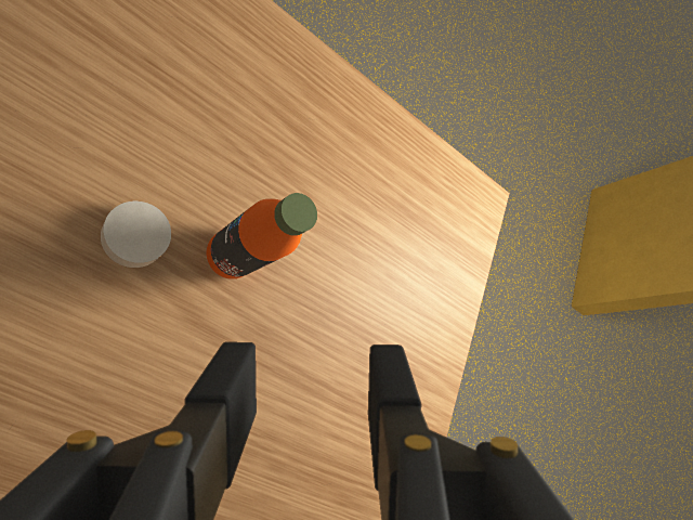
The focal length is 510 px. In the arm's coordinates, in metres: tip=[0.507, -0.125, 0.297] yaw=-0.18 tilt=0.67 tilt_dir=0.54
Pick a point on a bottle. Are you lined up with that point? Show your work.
Bottle: pixel (261, 235)
Going straight down, the gripper lands at: (124, 378)
Offset right in the picture ≈ 0.070 m
Offset up in the picture ≈ 0.110 m
Picture right, in the arm's axes = (cos(yaw), sin(yaw)) = (cos(-0.18), sin(-0.18)) = (0.984, -0.179)
Picture up, in the arm's axes = (-sin(yaw), cos(yaw)) = (0.179, 0.984)
Move = offset right × picture right + offset up × picture up = 0.070 × (0.984, -0.179) + 0.110 × (0.179, 0.984) = (0.089, 0.096) m
New position = tip + move = (0.507, -0.125) + (0.089, 0.096) = (0.596, -0.029) m
Distance to move = √(0.089² + 0.096²) = 0.131 m
Lined up (within 0.02 m)? 0.131 ≥ 0.02, so no
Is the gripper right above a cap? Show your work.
Cap: pixel (135, 234)
Going straight down, the gripper lands at: (124, 378)
Offset right in the picture ≈ -0.008 m (as if seen from straight overhead; perspective puts the point's pixel right of the landing spot)
Offset up in the picture ≈ 0.123 m
Picture right, in the arm's axes = (cos(yaw), sin(yaw)) = (cos(-0.18), sin(-0.18)) = (0.984, -0.179)
Picture up, in the arm's axes = (-sin(yaw), cos(yaw)) = (0.179, 0.984)
Move = offset right × picture right + offset up × picture up = -0.008 × (0.984, -0.179) + 0.123 × (0.179, 0.984) = (0.014, 0.122) m
New position = tip + move = (0.507, -0.125) + (0.014, 0.122) = (0.521, -0.003) m
Distance to move = √(0.014² + 0.122²) = 0.123 m
Lined up (within 0.02 m)? 0.123 ≥ 0.02, so no
